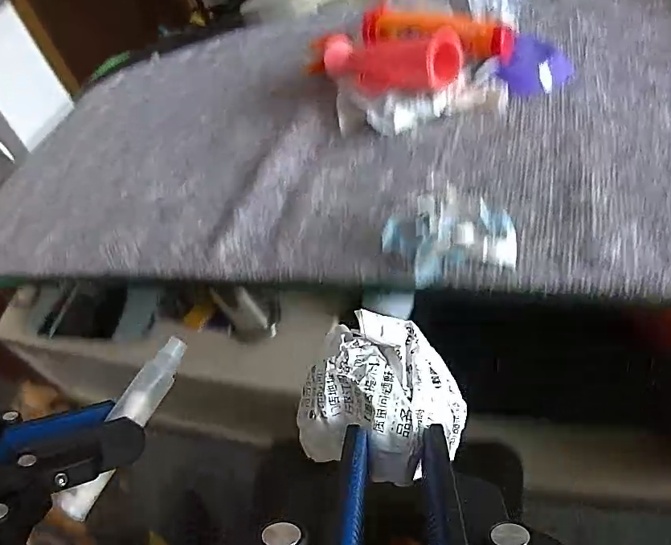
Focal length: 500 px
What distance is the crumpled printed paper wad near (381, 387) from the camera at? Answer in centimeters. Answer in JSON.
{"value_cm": 12.0}
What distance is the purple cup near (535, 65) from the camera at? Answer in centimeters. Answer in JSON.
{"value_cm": 27.6}
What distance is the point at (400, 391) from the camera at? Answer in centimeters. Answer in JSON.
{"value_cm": 12.0}
